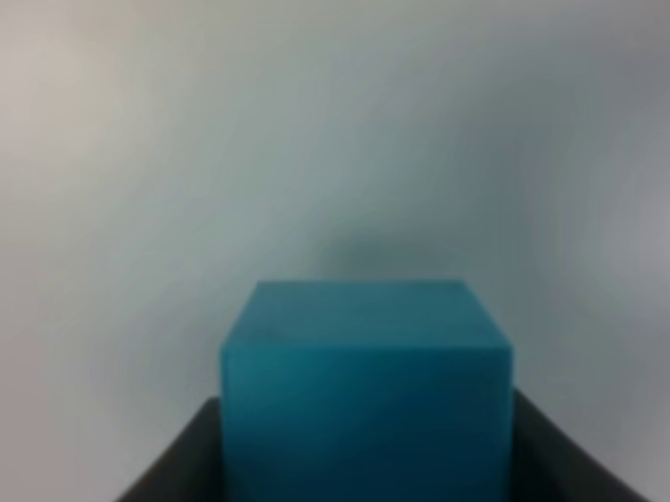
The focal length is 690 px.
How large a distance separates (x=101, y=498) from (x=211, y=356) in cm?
9.4

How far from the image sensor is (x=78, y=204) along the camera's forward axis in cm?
18.3

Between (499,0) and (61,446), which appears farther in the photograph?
(499,0)

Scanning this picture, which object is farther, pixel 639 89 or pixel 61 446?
pixel 639 89

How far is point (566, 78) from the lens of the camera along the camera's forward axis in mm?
197

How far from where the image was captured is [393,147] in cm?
19.4

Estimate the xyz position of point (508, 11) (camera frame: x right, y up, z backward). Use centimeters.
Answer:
(4.7, 6.5, -19.0)

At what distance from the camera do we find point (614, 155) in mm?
205

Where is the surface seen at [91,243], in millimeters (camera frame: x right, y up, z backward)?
(-66, 2, -186)

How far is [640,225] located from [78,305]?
16.7 cm

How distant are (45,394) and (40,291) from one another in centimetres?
3.1

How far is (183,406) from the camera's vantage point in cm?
20.3

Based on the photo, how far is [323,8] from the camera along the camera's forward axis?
181 millimetres

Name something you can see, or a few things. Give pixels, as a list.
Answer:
- blue cube (364,402)

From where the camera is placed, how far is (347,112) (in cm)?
18.9

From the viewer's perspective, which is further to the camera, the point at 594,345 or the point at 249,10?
the point at 594,345

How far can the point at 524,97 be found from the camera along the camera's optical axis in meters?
0.196

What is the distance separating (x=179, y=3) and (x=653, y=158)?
142 millimetres
